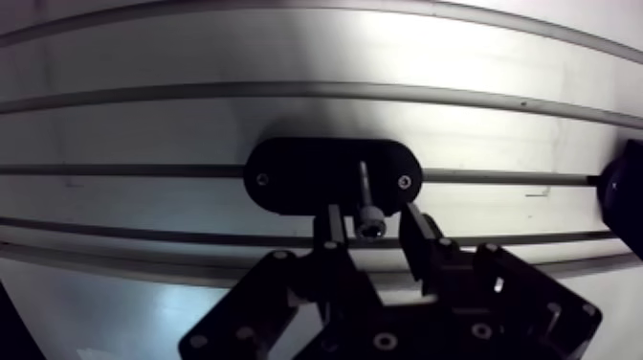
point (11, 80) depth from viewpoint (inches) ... 7.5
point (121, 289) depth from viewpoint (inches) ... 9.9
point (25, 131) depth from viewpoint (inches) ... 8.2
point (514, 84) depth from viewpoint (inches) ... 7.5
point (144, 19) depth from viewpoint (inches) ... 7.1
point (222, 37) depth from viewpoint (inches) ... 7.3
